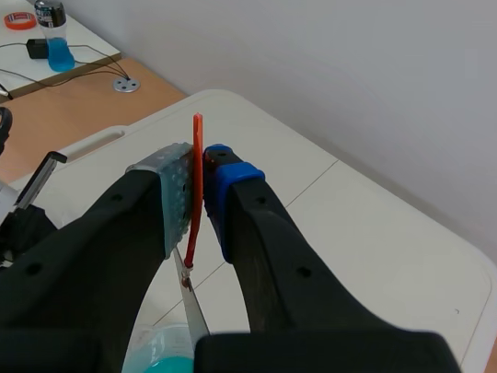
- the blue solution at pixel 60,55 estimated length (millimetres): 92
- the blue solution at pixel 60,55 grasp width (millimetres): 57
- camera range to the bottle (millimetres): 884
